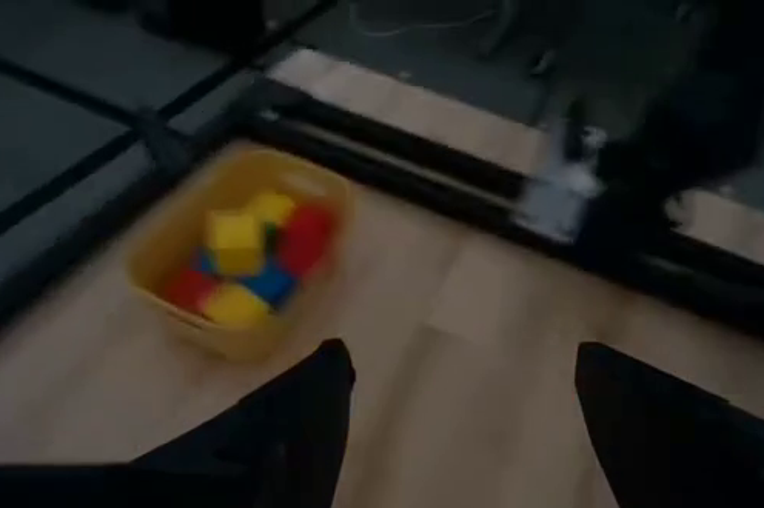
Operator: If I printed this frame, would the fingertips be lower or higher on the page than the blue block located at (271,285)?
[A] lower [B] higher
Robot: [A]
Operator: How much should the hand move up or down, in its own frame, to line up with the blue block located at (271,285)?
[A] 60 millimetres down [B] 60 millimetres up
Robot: [A]
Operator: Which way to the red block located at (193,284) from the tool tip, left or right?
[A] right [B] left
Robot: [B]
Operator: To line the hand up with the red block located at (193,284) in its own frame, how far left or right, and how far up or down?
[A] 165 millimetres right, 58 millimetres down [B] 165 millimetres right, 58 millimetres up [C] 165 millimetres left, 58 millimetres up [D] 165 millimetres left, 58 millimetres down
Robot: [D]
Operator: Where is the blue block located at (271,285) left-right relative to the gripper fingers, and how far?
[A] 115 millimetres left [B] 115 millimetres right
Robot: [A]
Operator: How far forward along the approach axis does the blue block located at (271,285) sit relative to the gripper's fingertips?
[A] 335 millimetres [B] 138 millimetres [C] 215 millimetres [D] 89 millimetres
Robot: [C]
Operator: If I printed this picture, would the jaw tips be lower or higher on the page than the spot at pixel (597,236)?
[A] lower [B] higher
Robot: [A]
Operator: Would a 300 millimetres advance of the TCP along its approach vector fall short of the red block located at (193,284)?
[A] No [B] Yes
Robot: [A]
